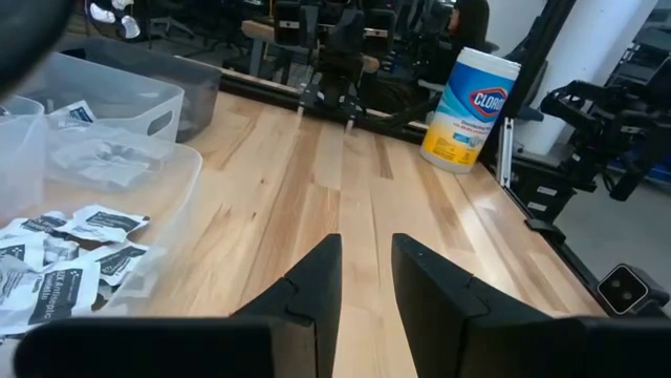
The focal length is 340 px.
Input: Give a pixel on the blue-yellow label, and its distance along the optical axis in meters.
Output: 469,100, 0.590 m
